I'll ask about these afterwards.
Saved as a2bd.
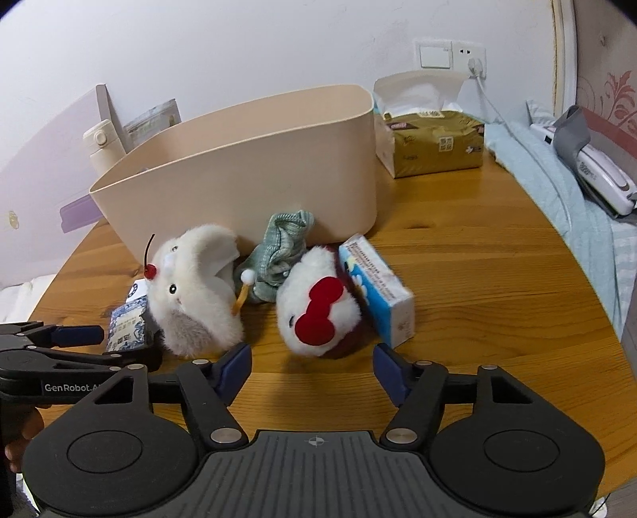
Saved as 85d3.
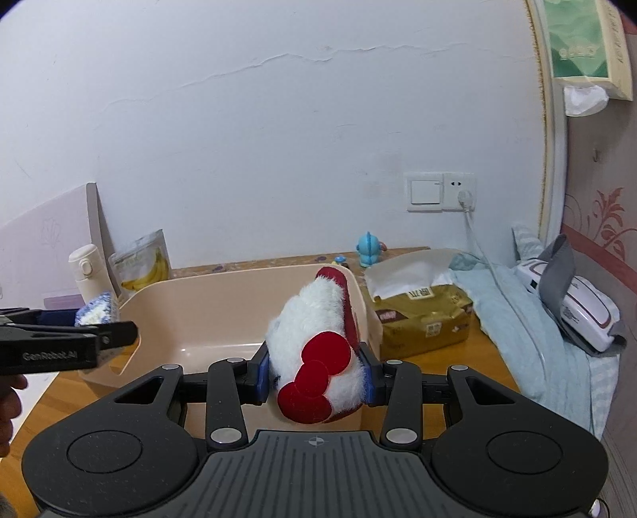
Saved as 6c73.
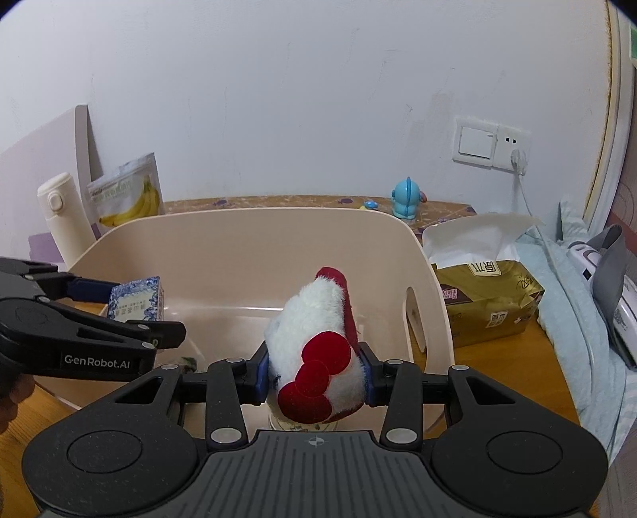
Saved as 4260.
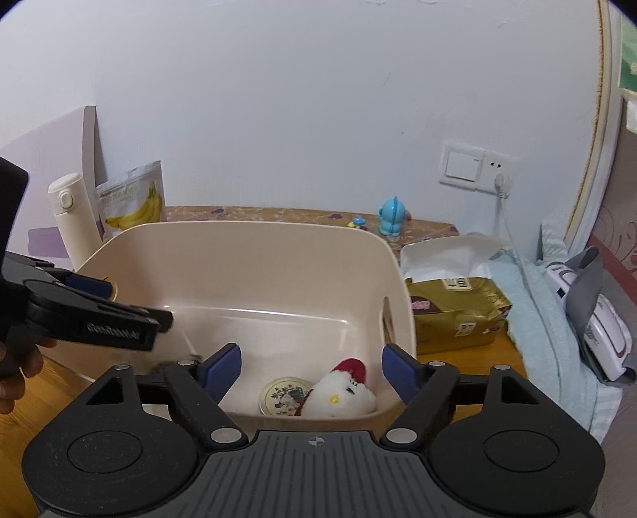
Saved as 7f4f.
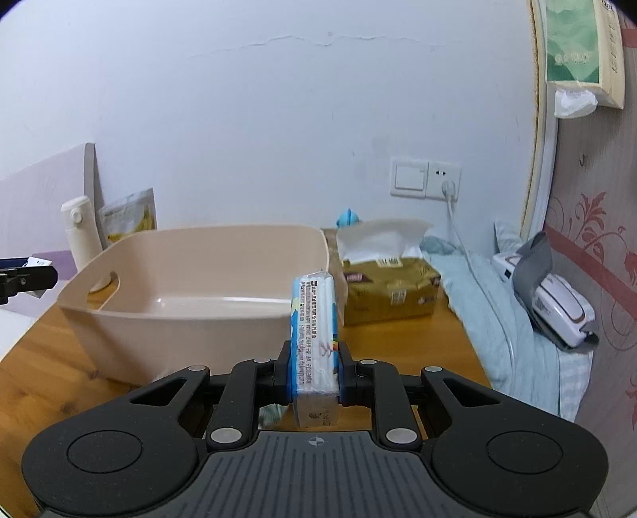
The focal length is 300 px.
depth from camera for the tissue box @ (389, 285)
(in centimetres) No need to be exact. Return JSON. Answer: {"answer_cm": 37}
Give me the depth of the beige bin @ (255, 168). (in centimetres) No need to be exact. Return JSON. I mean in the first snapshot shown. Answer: {"answer_cm": 20}
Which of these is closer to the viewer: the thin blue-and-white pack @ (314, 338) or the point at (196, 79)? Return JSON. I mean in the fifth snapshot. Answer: {"answer": "thin blue-and-white pack @ (314, 338)"}
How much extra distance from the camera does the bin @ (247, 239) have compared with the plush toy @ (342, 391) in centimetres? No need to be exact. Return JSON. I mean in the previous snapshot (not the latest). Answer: {"answer_cm": 10}
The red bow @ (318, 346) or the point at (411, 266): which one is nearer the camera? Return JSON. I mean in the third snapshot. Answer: {"answer": "red bow @ (318, 346)"}
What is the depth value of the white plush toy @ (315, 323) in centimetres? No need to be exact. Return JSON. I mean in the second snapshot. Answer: {"answer_cm": 12}
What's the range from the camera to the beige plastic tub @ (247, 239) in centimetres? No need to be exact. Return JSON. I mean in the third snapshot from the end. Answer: {"answer_cm": 28}
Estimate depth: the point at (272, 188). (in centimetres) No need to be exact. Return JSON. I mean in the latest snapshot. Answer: {"answer_cm": 67}
